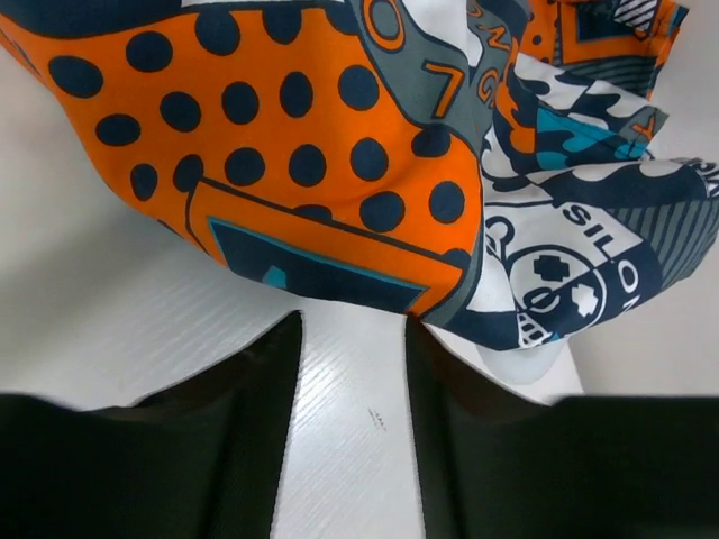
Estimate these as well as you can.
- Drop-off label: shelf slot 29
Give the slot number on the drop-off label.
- The slot number is 29.
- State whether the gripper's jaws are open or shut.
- Open, with a clear gap
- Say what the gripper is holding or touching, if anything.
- It isn't clearly holding anything, but its right fingertip appears to be at the edge of the patterned fabric.
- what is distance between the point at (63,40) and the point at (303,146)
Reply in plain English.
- As the crow flies, the point at (63,40) to the point at (303,146) is 65 mm.
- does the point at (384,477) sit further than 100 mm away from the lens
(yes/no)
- Yes.
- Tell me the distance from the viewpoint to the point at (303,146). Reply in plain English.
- The z-distance from the camera to the point at (303,146) is 129 mm.
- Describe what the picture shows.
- A dark two-fingered gripper points toward a colourful patterned cloth, with orange, navy, grey and white areas, over a pale surface.
